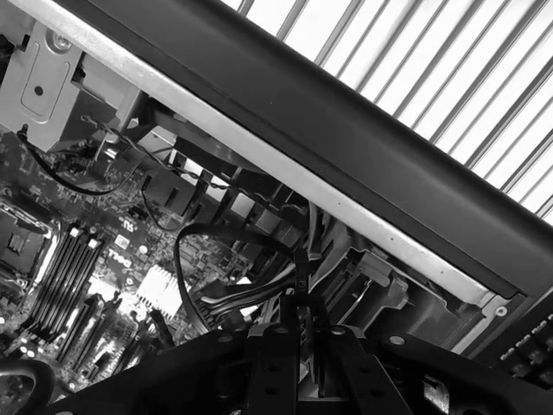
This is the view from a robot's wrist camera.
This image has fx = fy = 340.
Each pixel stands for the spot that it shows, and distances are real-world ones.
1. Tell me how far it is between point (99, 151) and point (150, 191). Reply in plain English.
Best guess: 7.6 centimeters.
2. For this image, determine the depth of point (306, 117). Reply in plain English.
The depth is 14.1 centimeters.
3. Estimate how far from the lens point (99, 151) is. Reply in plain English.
Somewhere near 16.5 centimeters.
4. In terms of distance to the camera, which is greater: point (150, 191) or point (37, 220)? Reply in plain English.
Farther: point (37, 220)
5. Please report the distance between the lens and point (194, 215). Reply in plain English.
About 24.1 centimeters.
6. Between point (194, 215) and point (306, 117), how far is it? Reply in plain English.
I'd say 13.0 centimeters.
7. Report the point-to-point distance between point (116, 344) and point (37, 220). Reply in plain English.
Roughly 15.5 centimeters.
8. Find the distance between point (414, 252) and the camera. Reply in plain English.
Somewhere near 15.1 centimeters.
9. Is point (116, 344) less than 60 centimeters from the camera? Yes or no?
yes
